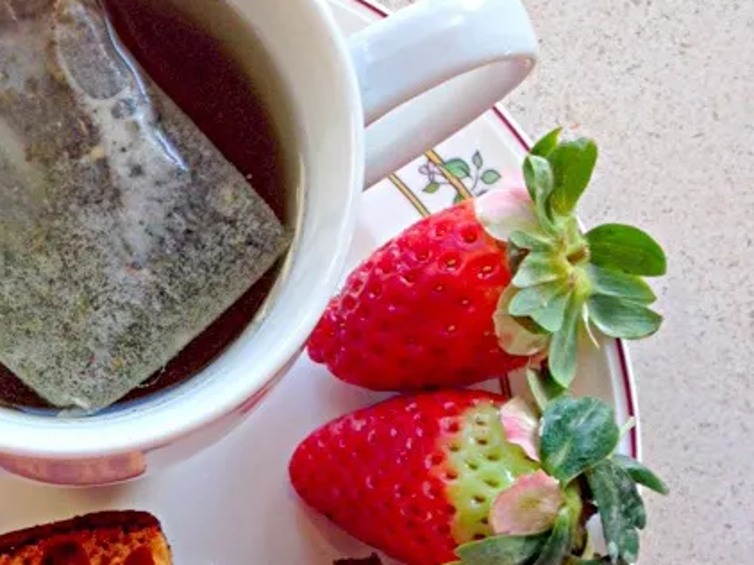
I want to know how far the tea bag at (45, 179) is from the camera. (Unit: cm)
approx. 34.8 cm
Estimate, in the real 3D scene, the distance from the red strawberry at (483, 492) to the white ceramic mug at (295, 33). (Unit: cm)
approx. 8.4 cm
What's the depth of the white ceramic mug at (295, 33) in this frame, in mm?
approx. 332 mm
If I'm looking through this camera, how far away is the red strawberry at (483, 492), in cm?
approx. 36.4 cm
